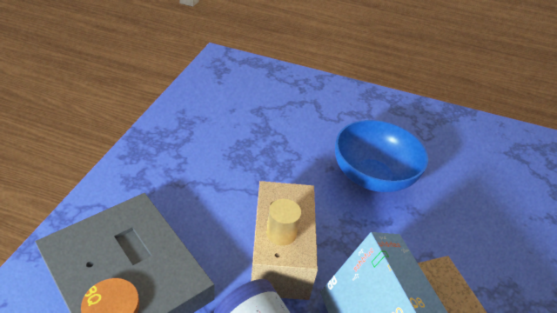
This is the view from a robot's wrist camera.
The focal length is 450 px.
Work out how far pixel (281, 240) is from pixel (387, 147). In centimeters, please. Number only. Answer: 27.0
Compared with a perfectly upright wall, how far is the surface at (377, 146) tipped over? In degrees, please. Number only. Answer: 50
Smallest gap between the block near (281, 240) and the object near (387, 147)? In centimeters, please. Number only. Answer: 6.8
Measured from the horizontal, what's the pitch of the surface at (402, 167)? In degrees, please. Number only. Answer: 36
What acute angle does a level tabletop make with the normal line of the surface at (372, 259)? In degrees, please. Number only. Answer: 21
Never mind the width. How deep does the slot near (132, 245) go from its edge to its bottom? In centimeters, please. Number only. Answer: 0.6
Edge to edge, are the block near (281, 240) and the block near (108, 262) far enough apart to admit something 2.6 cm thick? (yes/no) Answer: Yes
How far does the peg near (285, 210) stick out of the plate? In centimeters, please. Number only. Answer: 3.5
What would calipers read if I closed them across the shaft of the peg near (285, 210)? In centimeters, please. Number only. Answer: 3.1
